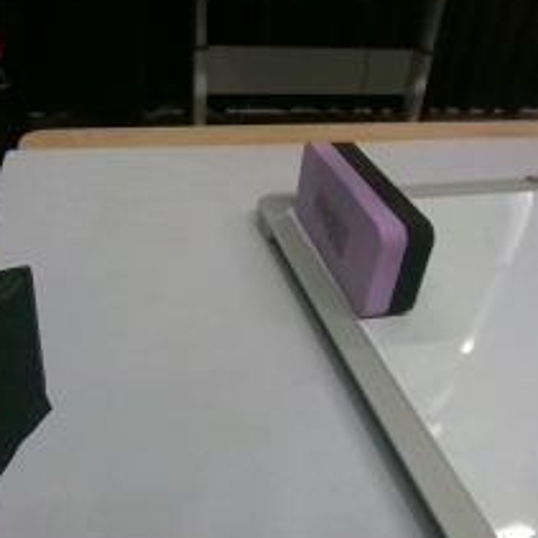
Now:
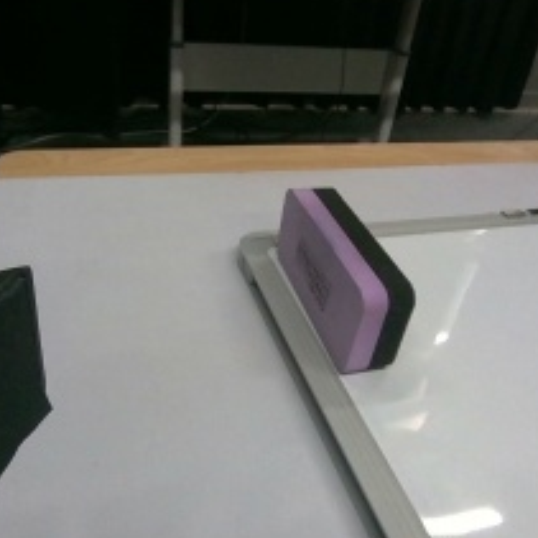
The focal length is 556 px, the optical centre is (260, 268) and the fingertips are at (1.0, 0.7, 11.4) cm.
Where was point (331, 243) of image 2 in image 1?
[349, 187]
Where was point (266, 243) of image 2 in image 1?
[284, 203]
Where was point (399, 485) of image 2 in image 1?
[422, 424]
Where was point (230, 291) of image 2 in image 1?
[249, 248]
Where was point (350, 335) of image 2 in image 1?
[368, 274]
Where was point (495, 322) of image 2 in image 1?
[521, 276]
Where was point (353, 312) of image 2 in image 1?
[370, 250]
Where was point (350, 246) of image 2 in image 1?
[368, 189]
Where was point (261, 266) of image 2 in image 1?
[279, 224]
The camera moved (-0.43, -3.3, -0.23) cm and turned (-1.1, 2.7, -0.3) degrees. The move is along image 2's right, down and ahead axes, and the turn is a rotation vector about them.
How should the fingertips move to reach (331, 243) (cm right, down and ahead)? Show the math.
Match in image 1: (349, 187)
Lens distortion: small
With the camera's turn undone = (349, 187) rotated by (1.1, -2.7, 0.3) degrees = (323, 177)
Disparity in y = 177 - 243 = -66 px
Pixels from centre = 177 - 268 = -91 px
Depth = (focal length · move down - pixels from centre · move ahead) / disparity = (556 · (-3.3) - (-91) · (-0.23)) / (-66) = (-1834.8 - 20.93) / (-66) = -1855.73 / (-66) = 28.1 cm
Right of the camera = (x - centre x) · depth / focal length = (331 - 260) · 28.1 / 556 = 3.6 cm
Down from the camera = (y - centre y) · depth / focal length = (243 - 268) · 28.1 / 556 = -1.3 cm
Offset = (right, down, depth) - fingertips = (3.6, -1.3, 28.1) - (1.0, 0.7, 11.4) = (2.6, -2.0, 16.7) cm
Would closing now pinch that exact spot? no
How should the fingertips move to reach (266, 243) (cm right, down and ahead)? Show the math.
Match in image 1: (284, 203)
Lens distortion: small
With the camera's turn undone = (284, 203) rotated by (1.1, -2.7, 0.3) degrees = (258, 192)
Disparity in y = 192 - 243 = -51 px
Pixels from centre = 192 - 268 = -76 px
Depth = (focal length · move down - pixels from centre · move ahead) / disparity = (556 · (-3.3) - (-76) · (-0.23)) / (-51) = (-1834.8 - 17.48) / (-51) = -1852.28 / (-51) = 36.3 cm
Right of the camera = (x - centre x) · depth / focal length = (266 - 260) · 36.3 / 556 = 0.4 cm
Down from the camera = (y - centre y) · depth / focal length = (243 - 268) · 36.3 / 556 = -1.6 cm
Offset = (right, down, depth) - fingertips = (0.4, -1.6, 36.3) - (1.0, 0.7, 11.4) = (-0.6, -2.3, 24.9) cm
Would closing now pinch that exact spot? no
